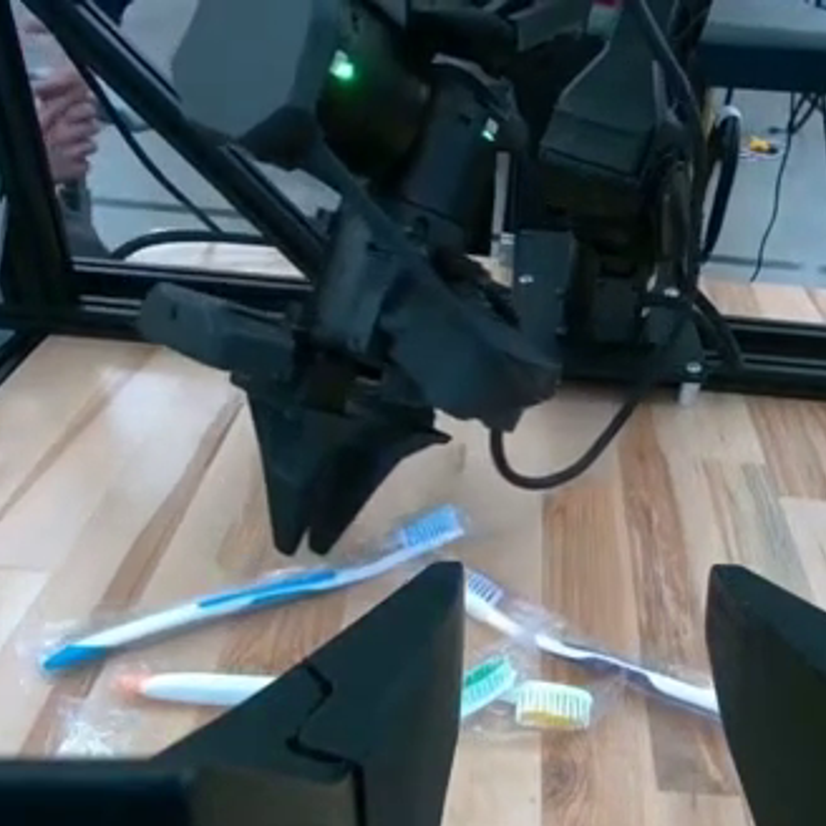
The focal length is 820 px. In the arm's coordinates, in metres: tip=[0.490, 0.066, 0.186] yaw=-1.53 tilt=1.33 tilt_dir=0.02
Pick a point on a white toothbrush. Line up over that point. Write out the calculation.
White toothbrush: pixel (484, 593)
Spot straight below the gripper: below the image
Offset right in the image ~ -0.009 m
Offset up in the image ~ 0.193 m
Image right, in the arm's axes = (cos(yaw), sin(yaw)) = (cos(-1.53), sin(-1.53)) = (0.041, -0.999)
Image up, in the arm's axes = (-sin(yaw), cos(yaw)) = (0.999, 0.041)
Move = offset right * image right + offset up * image up = -0.009 * (0.041, -0.999) + 0.193 * (0.999, 0.041) = (0.192, 0.017) m
New position = tip + move = (0.490, 0.066) + (0.192, 0.017) = (0.682, 0.083) m
Distance to move = sqrt(0.192**2 + 0.017**2) = 0.193 m
Lined up already (within 0.02 m)? 0.193 >= 0.02, so no
